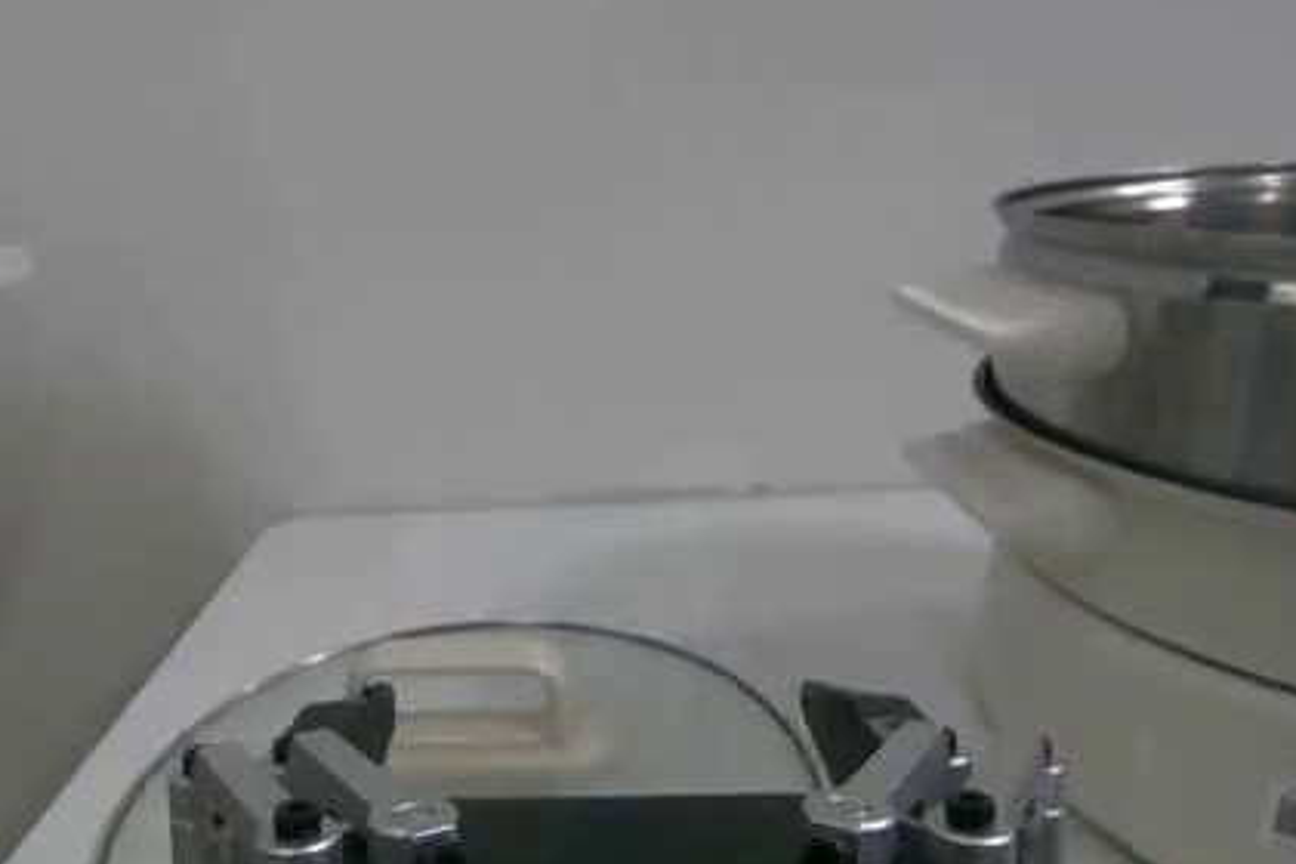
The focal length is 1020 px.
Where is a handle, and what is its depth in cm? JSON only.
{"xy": [1050, 328], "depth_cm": 31.3}
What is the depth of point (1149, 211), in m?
0.452
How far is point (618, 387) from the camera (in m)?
0.698
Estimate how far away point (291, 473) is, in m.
0.727
